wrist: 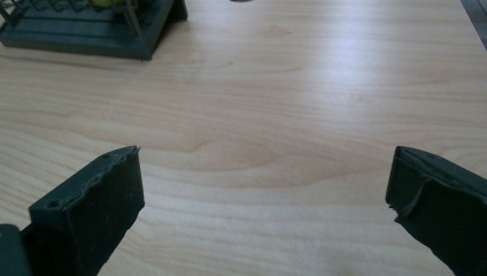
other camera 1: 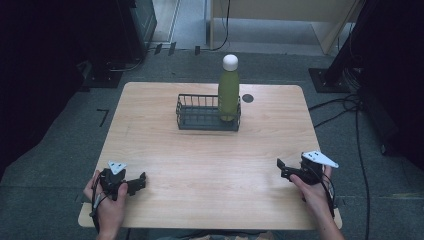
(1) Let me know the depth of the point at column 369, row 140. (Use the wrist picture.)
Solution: 16.5 cm
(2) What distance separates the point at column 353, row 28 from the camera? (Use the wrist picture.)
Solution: 25.7 cm
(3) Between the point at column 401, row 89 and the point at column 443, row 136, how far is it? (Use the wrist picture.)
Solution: 4.9 cm
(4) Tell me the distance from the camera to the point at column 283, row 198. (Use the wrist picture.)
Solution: 14.6 cm
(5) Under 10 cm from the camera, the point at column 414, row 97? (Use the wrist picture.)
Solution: no
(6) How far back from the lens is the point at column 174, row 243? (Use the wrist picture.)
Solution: 13.7 cm
